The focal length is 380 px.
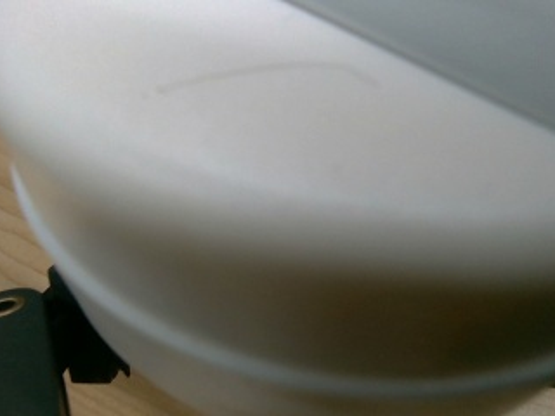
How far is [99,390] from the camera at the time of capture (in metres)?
0.14

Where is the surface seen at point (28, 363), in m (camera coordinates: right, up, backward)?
(-0.037, -0.023, -0.055)

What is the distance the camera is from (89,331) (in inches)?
3.01

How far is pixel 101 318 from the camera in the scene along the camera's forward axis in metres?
0.08

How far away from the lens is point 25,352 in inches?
2.25

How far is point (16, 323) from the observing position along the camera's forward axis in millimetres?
63

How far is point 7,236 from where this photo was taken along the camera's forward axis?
192mm

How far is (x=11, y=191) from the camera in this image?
0.21m

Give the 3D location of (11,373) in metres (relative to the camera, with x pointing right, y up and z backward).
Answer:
(-0.038, -0.024, -0.053)

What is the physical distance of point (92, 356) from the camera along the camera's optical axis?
7.5 cm

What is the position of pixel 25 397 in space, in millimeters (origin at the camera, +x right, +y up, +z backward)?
(-34, -25, -50)

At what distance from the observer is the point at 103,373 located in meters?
0.07
